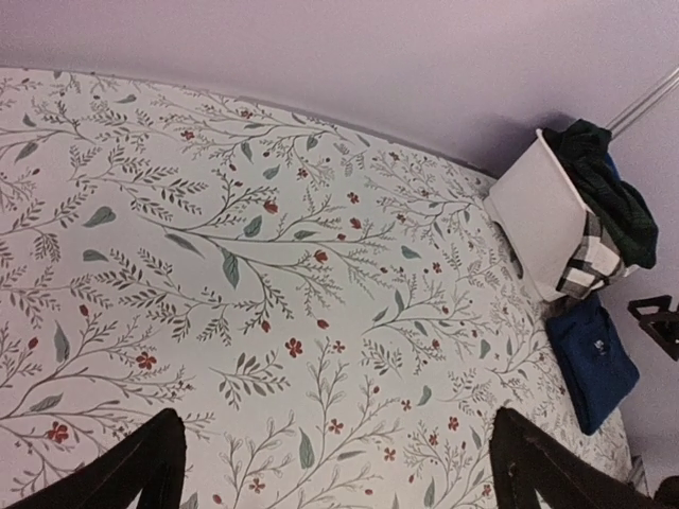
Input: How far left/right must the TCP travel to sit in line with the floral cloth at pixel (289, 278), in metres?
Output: 0.047m to the left
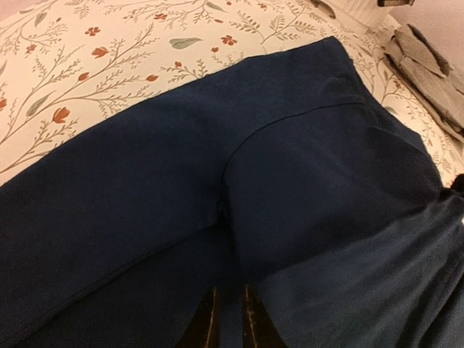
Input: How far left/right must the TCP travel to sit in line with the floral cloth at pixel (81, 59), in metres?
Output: 0.136m to the left
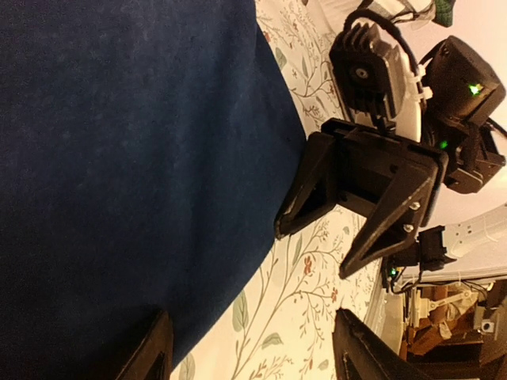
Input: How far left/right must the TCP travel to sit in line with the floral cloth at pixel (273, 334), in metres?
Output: 0.014m to the right
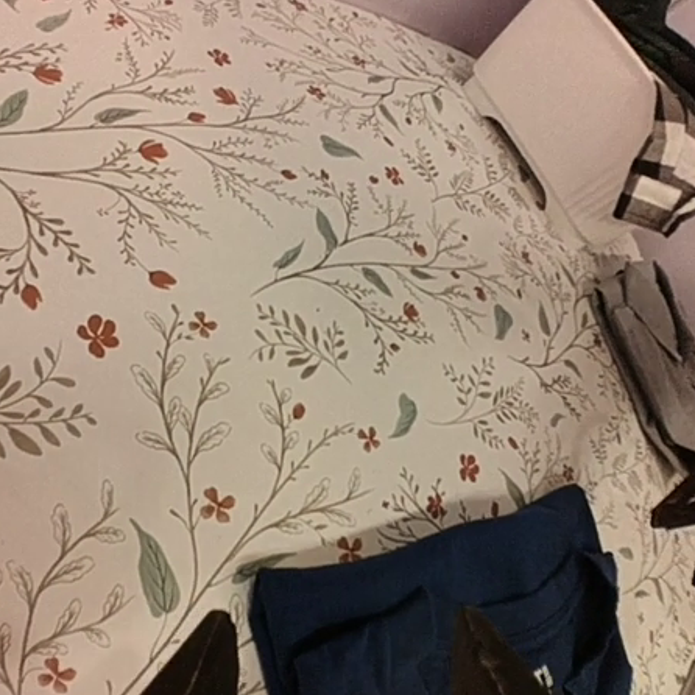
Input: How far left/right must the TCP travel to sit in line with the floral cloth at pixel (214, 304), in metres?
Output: 0.057m to the left
